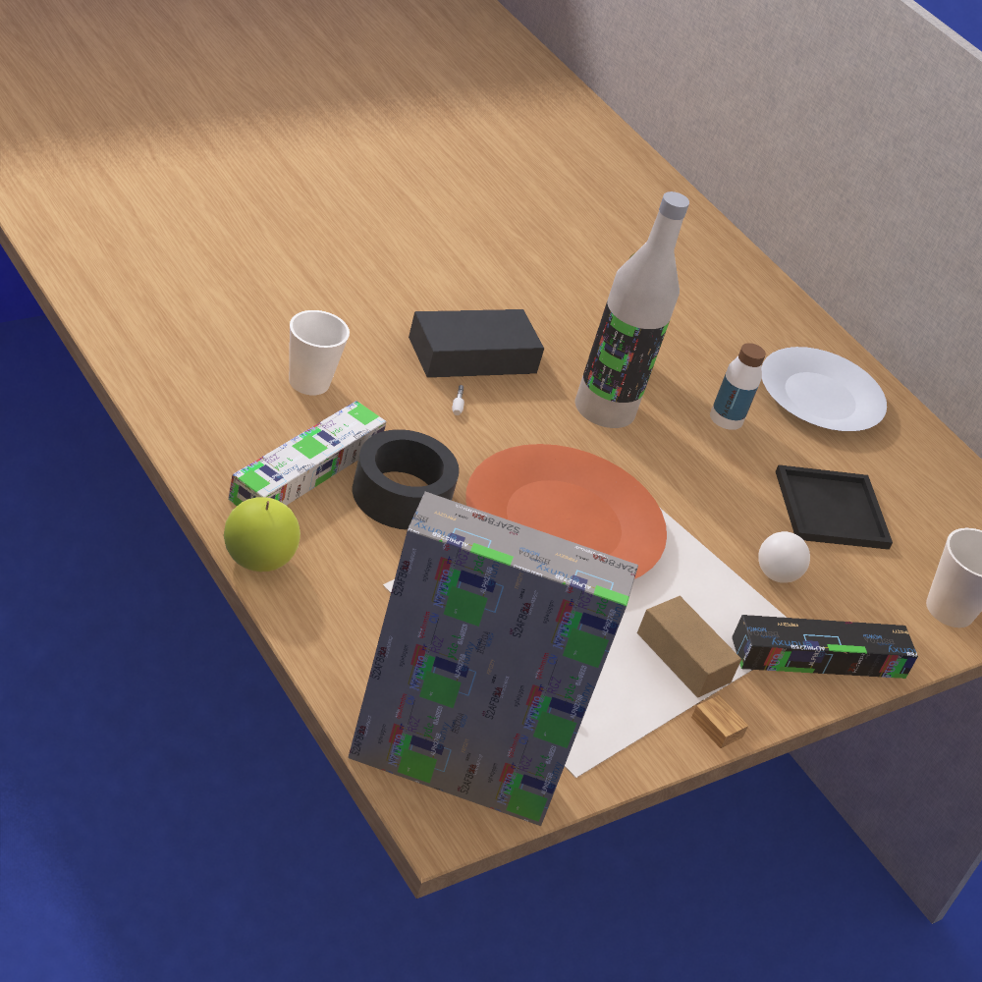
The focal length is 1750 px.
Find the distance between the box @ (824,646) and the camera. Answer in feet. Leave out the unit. 6.0
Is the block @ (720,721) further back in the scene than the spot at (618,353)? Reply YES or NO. NO
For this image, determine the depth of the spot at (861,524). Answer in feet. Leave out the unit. 6.8
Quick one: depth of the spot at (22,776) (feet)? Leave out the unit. 7.6
